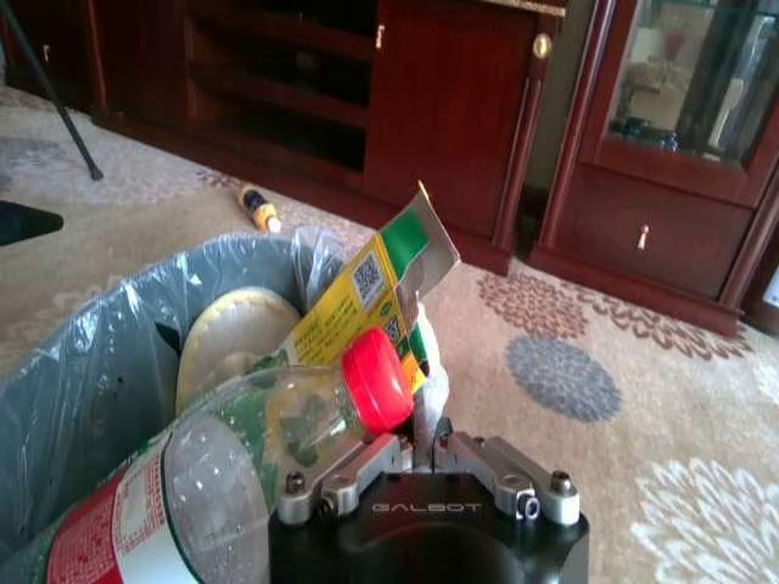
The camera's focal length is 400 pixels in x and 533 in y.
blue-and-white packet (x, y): no blue-and-white packet in view
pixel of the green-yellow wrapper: [365, 285]
